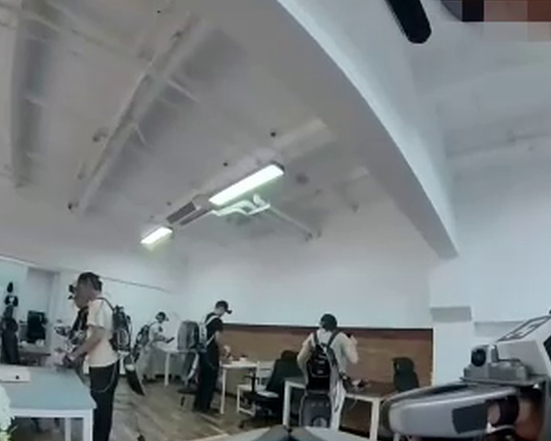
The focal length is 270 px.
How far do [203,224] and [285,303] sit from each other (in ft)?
6.906

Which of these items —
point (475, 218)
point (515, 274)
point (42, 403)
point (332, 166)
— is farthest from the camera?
point (332, 166)

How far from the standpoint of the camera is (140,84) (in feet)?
8.172

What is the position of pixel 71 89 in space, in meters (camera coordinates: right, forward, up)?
(-2.298, 2.770, 1.630)

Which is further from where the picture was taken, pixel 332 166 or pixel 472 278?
pixel 332 166

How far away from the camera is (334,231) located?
12.959ft

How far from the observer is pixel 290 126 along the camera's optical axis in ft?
9.953

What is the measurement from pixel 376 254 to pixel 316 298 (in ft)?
3.437

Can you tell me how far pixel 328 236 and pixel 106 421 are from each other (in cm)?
351.8

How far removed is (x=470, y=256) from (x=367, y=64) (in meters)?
2.251

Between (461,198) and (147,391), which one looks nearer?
(461,198)

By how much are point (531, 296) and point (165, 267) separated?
632.8 cm

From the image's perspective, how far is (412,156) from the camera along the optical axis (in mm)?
1508

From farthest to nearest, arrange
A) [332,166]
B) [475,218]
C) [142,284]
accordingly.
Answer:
[142,284] > [332,166] > [475,218]

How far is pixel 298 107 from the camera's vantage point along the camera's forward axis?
9.200 ft

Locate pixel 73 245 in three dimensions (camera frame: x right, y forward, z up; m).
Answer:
(-4.259, 5.095, -0.326)

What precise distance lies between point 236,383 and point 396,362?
2.978 meters

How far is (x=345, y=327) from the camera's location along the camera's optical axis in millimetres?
3292

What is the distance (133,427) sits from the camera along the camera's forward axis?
2320 millimetres

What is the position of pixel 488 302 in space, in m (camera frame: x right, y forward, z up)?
(2.100, 2.188, -0.687)

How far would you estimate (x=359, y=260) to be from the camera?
3512mm

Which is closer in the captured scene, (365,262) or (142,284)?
(365,262)

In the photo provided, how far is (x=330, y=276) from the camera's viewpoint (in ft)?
12.180
